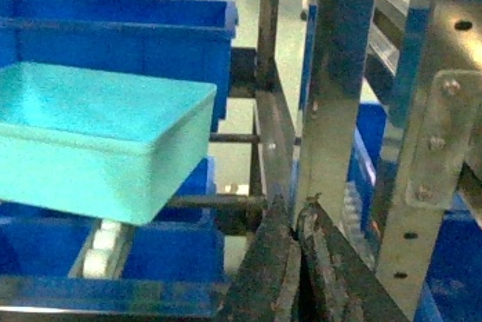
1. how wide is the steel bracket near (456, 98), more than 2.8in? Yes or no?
No
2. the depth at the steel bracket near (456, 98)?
The steel bracket near (456, 98) sits about 40.5cm away.
